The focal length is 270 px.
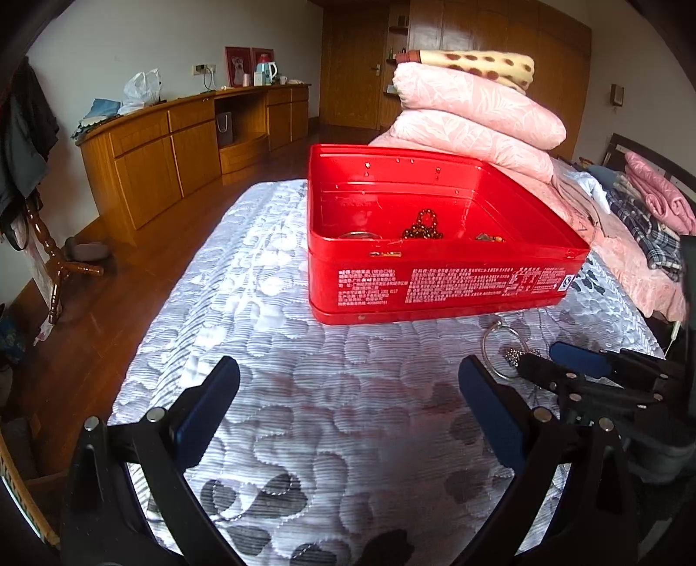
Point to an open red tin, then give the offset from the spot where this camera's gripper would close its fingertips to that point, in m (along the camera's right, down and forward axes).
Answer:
(435, 283), offset (0.055, -0.037, 0.034)

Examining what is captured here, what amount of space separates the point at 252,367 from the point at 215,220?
1379mm

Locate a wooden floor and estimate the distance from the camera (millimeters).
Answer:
[131,270], 958 millimeters

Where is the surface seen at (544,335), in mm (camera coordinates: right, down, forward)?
(166, 42, 182)

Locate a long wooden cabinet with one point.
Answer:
[174,144]

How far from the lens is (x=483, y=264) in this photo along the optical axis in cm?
15.8

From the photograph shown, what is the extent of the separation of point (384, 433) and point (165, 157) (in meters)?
1.590

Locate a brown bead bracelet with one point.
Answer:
(424,224)

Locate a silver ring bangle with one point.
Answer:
[483, 348]

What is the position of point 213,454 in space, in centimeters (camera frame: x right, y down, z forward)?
(-7.2, 8.9, 10.8)

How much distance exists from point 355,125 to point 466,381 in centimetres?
407.8

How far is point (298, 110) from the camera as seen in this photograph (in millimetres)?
2223

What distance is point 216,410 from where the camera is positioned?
80 millimetres

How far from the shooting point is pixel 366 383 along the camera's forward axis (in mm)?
150

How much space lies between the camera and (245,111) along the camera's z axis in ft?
5.730

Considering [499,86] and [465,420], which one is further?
[499,86]

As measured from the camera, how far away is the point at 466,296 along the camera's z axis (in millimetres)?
178

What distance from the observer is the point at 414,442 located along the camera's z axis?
0.124 metres

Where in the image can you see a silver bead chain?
(516, 355)

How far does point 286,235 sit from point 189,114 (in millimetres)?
1519

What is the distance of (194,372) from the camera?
0.143 metres

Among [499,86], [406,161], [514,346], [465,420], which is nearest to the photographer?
[465,420]

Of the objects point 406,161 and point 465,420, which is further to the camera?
point 406,161
